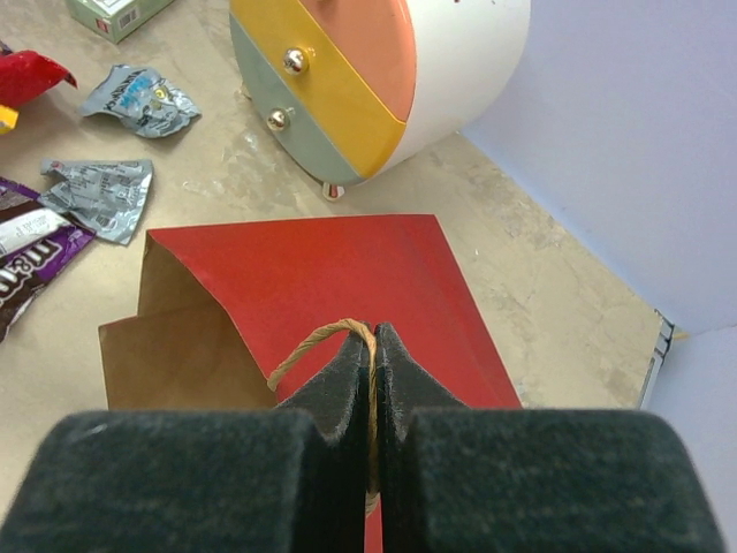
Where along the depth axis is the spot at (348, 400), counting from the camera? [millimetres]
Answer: From where the picture was taken, the spot at (348, 400) is about 84 mm away.
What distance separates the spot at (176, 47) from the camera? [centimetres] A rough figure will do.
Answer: Measured from the camera, the spot at (176, 47) is 51 cm away.
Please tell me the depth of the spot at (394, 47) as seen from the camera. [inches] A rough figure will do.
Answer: The spot at (394, 47) sits 13 in from the camera.
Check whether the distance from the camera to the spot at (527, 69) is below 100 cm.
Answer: yes
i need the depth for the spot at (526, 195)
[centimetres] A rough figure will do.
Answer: The distance from the camera to the spot at (526, 195) is 64 cm.
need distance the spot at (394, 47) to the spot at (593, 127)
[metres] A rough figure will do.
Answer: The straight-line distance between the spot at (394, 47) and the spot at (593, 127) is 0.33 m.
